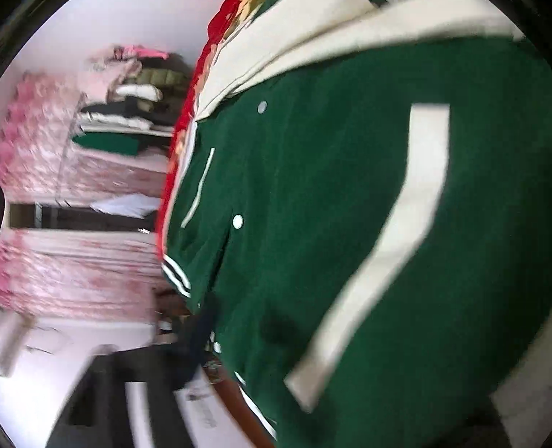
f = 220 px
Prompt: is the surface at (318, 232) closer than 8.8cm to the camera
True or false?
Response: false

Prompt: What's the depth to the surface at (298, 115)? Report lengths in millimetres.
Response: 159mm

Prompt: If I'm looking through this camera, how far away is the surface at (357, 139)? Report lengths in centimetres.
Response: 12.6cm

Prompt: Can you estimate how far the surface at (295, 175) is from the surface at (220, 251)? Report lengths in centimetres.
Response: 12.4cm

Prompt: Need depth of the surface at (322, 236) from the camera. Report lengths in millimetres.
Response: 136mm

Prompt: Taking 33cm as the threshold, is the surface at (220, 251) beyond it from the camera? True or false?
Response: false

